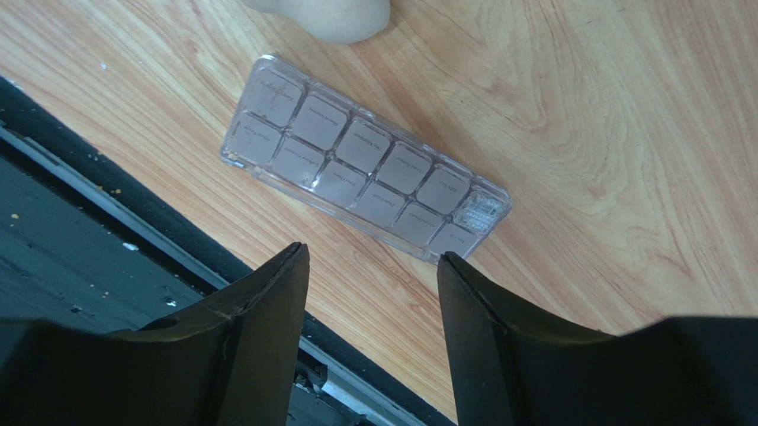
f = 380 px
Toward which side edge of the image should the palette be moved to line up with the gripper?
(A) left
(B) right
B
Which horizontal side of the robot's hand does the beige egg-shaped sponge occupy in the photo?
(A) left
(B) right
A
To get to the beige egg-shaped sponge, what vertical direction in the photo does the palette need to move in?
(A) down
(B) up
B
